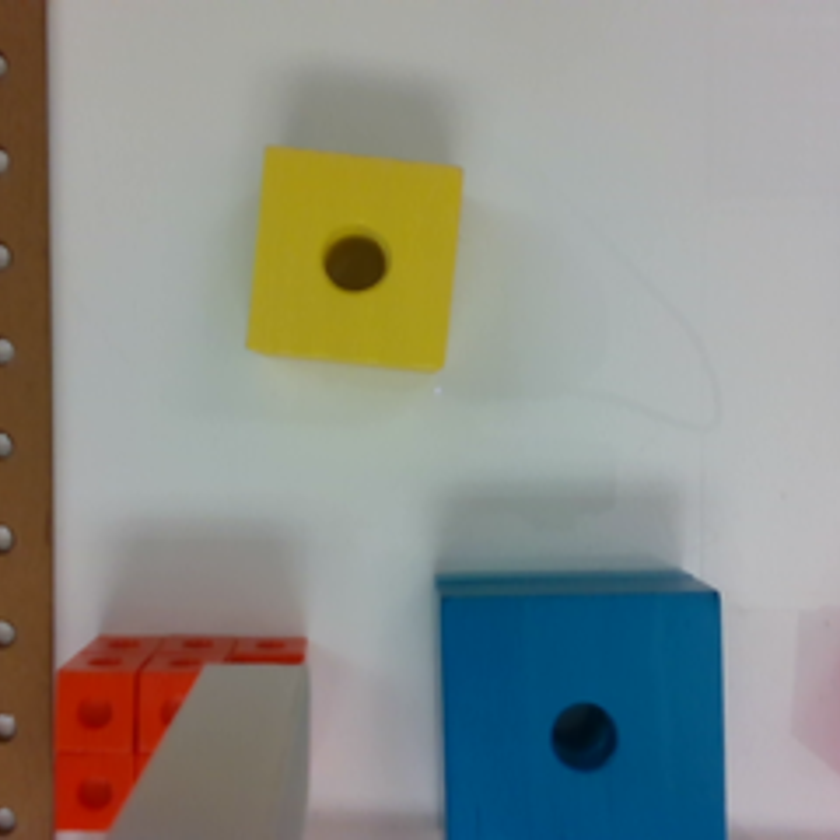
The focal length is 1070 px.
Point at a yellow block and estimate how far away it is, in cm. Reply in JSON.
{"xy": [358, 232], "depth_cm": 24.8}
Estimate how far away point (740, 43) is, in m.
0.276
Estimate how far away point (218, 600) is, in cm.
27.3
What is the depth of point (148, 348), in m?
0.273
